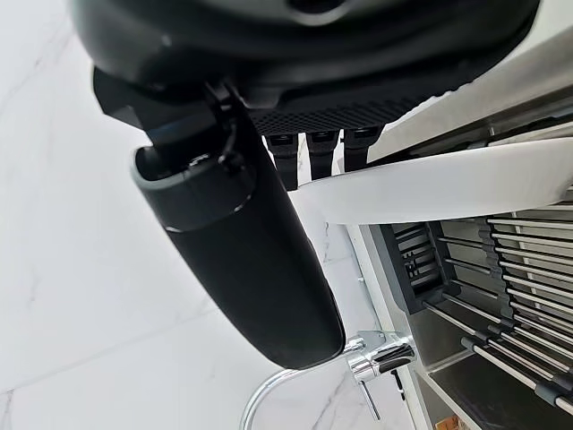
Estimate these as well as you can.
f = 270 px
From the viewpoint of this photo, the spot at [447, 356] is 394 millimetres away.
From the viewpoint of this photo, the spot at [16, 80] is 468 millimetres away.
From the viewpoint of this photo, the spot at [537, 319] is 263 millimetres away.
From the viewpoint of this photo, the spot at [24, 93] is 471 millimetres away.
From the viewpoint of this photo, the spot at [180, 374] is 505 millimetres away.
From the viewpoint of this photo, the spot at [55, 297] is 479 millimetres away.
